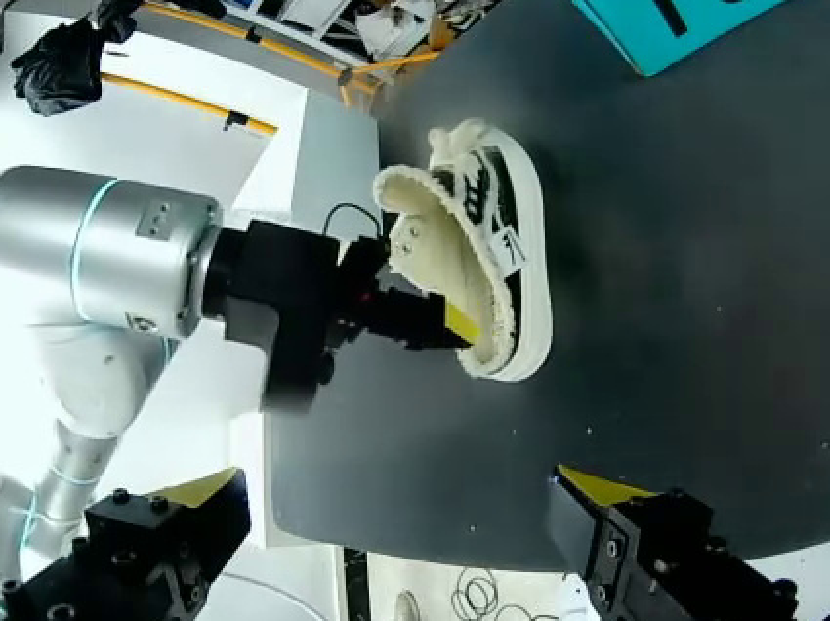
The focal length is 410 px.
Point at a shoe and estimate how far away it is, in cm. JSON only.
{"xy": [469, 227], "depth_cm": 28.3}
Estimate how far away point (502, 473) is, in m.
0.331
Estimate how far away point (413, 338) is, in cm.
29.6
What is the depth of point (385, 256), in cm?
25.1
